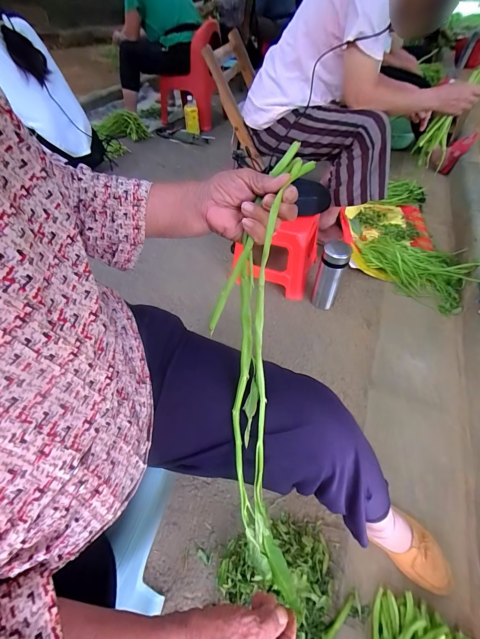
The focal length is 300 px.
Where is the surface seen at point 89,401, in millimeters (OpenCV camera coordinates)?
(-126, 69, 253)

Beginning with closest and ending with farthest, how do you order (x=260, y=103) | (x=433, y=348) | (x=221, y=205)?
1. (x=221, y=205)
2. (x=433, y=348)
3. (x=260, y=103)

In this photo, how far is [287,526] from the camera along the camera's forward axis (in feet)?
2.065

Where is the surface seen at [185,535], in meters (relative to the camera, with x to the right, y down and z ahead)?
(-0.113, 0.448, 0.625)

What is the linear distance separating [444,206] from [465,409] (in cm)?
100.0

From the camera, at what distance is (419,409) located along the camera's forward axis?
0.793 meters

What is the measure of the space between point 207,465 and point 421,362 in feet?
2.520

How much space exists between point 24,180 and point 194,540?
68.5 cm

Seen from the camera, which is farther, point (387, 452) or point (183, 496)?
point (387, 452)

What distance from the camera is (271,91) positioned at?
1097mm

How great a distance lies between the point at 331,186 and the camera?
43.03 inches

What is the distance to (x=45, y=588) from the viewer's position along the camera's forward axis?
24.0 cm

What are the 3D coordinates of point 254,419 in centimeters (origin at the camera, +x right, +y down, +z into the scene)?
(1.8, 12.0, 36.1)

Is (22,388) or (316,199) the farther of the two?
(316,199)

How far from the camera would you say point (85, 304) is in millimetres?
256

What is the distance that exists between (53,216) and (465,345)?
1.044 m

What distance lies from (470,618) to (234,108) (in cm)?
152.0

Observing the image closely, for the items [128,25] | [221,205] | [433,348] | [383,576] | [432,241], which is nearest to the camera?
[221,205]

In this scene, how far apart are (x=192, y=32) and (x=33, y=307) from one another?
2560mm

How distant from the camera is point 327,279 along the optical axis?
0.948 m

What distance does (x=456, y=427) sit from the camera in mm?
738

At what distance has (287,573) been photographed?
368 millimetres

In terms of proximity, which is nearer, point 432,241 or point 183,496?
point 183,496
